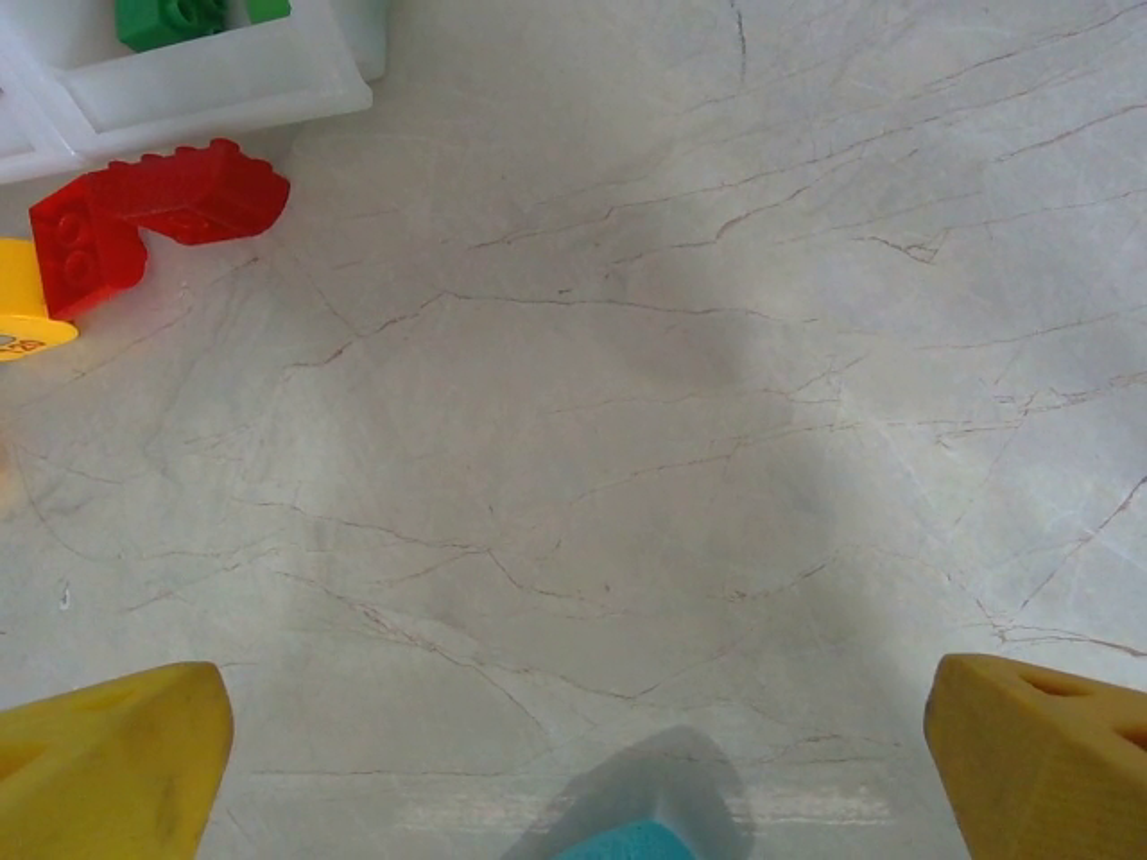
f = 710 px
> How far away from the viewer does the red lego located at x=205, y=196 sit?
The camera is 23.3 centimetres from the red lego located at x=205, y=196.
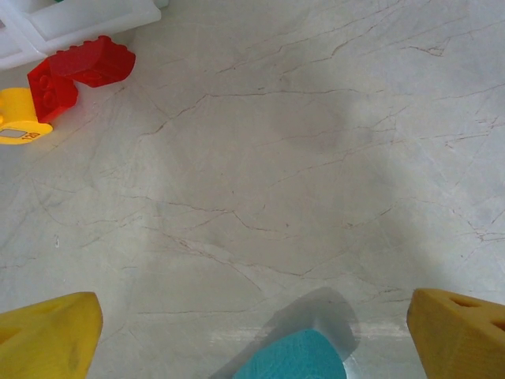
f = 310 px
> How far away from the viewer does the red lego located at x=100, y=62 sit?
The camera is 23.2 centimetres from the red lego located at x=100, y=62.
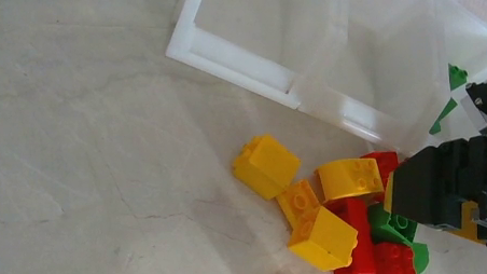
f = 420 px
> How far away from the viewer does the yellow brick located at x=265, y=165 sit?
The camera is 32.9 centimetres from the yellow brick located at x=265, y=165.
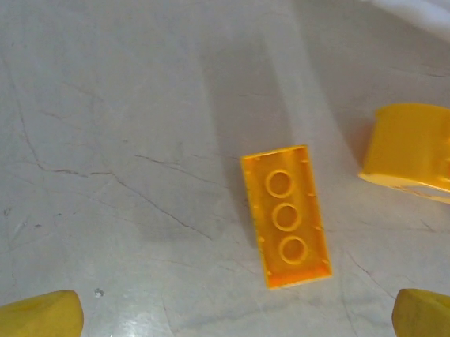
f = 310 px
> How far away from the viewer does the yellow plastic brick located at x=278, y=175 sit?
The camera is 14.6 centimetres from the yellow plastic brick located at x=278, y=175.
